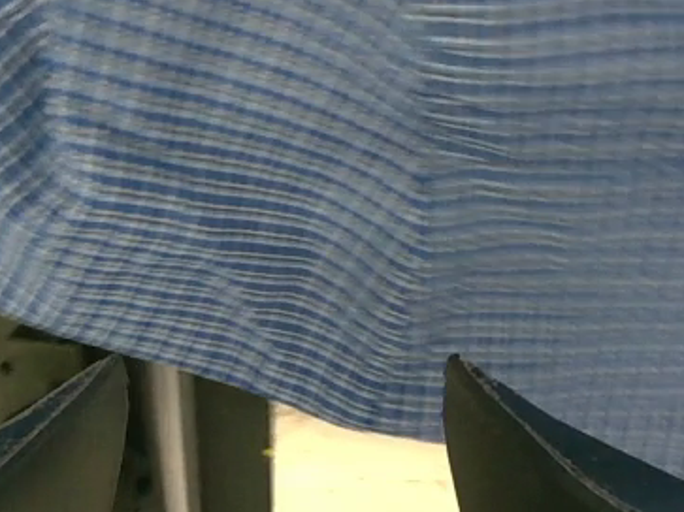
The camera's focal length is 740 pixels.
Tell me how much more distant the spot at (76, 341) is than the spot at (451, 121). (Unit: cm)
4.0 cm
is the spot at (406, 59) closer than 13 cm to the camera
No
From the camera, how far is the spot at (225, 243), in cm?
24.4 cm
